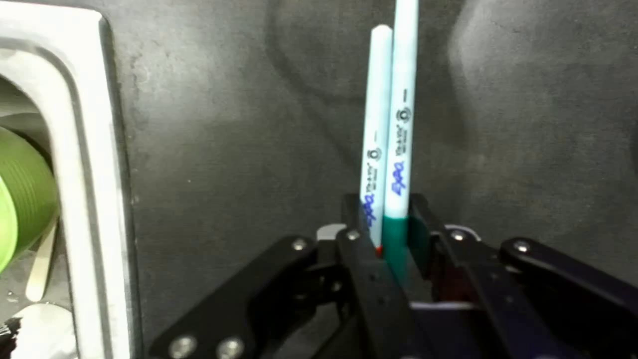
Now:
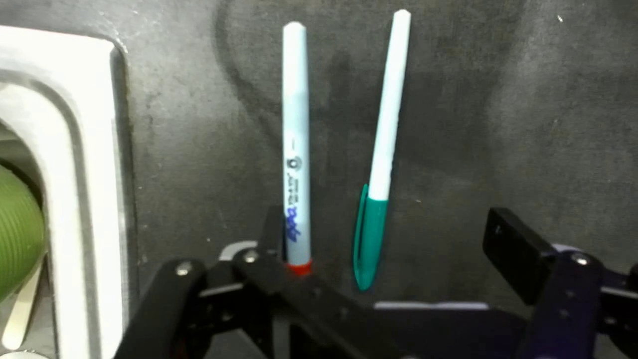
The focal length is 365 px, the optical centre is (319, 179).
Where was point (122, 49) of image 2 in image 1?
[108, 18]
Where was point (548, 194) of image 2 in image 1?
[479, 133]
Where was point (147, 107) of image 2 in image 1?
[131, 67]
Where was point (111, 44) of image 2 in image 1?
[99, 14]
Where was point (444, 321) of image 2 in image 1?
on the gripper
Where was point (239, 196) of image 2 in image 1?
[213, 142]
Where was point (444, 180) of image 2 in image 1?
hidden
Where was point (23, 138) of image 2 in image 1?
[31, 96]
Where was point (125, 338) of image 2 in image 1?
on the gripper
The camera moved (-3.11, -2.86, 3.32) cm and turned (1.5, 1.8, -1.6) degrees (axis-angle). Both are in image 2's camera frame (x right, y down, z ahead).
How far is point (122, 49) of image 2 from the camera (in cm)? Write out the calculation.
In image 1: (108, 18)
Lens distortion: small
With the camera's turn undone = (108, 18) rotated by (-1.5, -1.8, 1.6) degrees = (99, 20)
Shift in y = 20 - 49 = -29 px
Pixels from centre = 20 - 179 = -159 px
Depth = (focal length * move down - pixels from centre * move ahead) / shift = (365 * (-2.86) - (-159) * 3.32) / (-29) = (-1043.9 - (-527.88)) / (-29) = -516.02 / (-29) = 17.8 cm
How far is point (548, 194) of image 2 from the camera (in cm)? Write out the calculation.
In image 1: (479, 133)
Lens distortion: small
With the camera's turn undone = (479, 133) rotated by (-1.5, -1.8, 1.6) degrees = (466, 147)
Shift in x = 466 - 548 = -82 px
Pixels from centre = 466 - 319 = 147 px
Depth = (focal length * move right - pixels from centre * move ahead) / shift = (365 * (-3.11) - 147 * 3.32) / (-82) = (-1135.15 - 488.04) / (-82) = -1623.19 / (-82) = 19.8 cm
